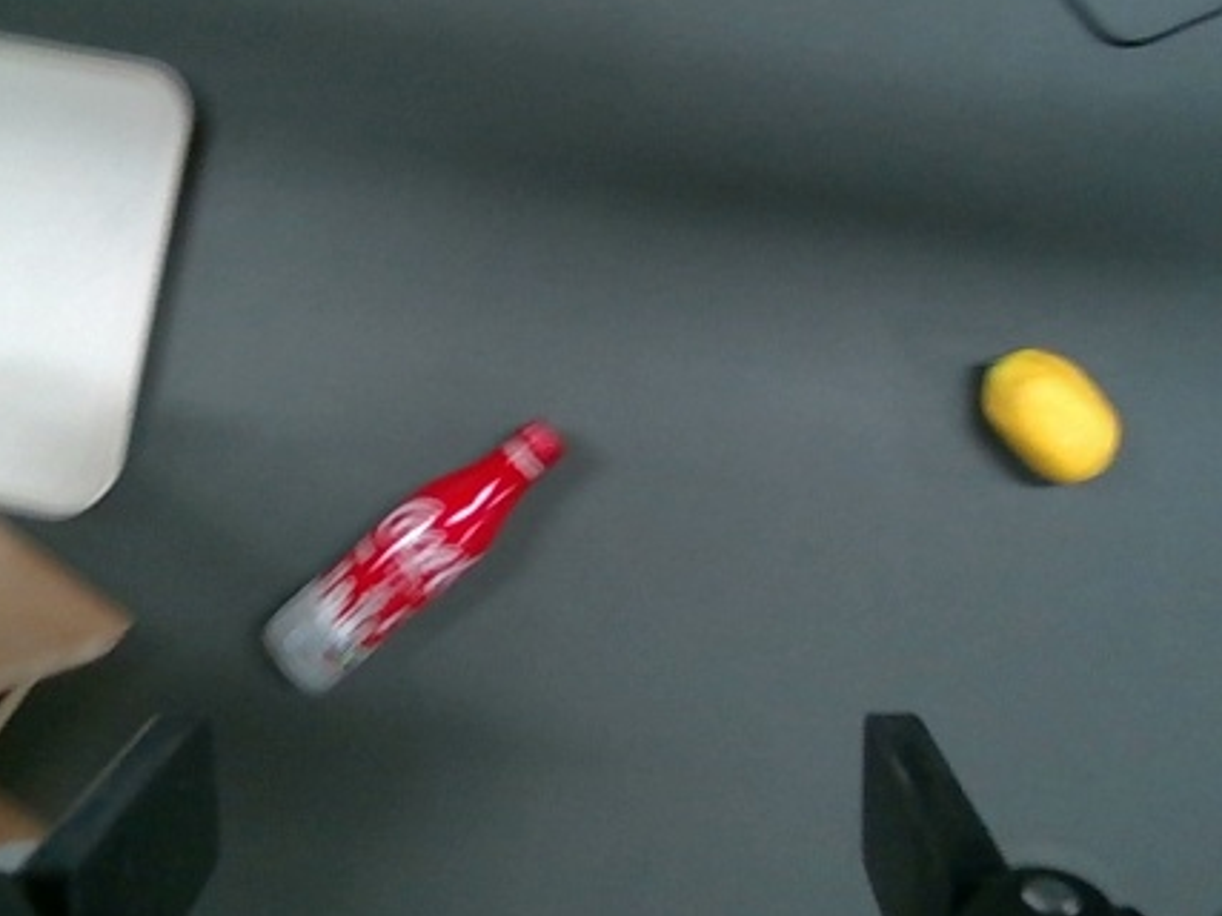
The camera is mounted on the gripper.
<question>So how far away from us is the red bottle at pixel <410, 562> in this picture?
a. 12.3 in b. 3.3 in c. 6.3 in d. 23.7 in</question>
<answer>d</answer>
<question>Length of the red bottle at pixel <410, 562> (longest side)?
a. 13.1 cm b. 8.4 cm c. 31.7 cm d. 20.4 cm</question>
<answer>d</answer>
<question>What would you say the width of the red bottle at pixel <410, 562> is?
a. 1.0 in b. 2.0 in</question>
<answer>b</answer>
